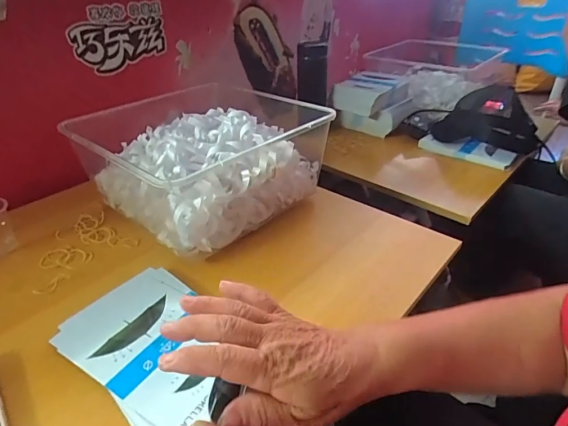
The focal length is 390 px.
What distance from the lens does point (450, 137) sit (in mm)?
917

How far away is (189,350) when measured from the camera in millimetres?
237

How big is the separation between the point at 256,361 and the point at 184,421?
0.130 metres

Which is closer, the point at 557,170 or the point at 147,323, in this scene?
the point at 147,323

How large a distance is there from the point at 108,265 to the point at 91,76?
384 millimetres

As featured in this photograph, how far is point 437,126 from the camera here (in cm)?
95.6

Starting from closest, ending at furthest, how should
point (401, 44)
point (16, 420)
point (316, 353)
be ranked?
point (316, 353), point (16, 420), point (401, 44)

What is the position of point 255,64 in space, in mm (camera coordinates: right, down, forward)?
(-69, -363, 944)

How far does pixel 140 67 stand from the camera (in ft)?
2.486

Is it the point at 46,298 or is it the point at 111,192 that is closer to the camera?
the point at 46,298

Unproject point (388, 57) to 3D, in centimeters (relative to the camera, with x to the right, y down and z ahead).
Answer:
(31.4, -46.7, 116.3)

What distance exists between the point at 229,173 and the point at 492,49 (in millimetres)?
1323

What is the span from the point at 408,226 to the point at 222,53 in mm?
587

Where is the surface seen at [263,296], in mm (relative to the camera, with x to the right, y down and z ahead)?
(-16, 64, 295)

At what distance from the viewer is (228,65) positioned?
2.963 ft

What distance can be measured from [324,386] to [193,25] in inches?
31.47

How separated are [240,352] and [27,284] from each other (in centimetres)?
38.6

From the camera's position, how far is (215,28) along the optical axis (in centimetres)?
83.0

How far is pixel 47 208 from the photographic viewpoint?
0.657 metres

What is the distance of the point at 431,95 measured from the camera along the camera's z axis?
109.1 centimetres

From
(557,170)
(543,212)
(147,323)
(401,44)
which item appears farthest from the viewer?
(401,44)

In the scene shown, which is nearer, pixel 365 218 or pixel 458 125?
pixel 365 218

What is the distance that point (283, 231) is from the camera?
0.563 metres
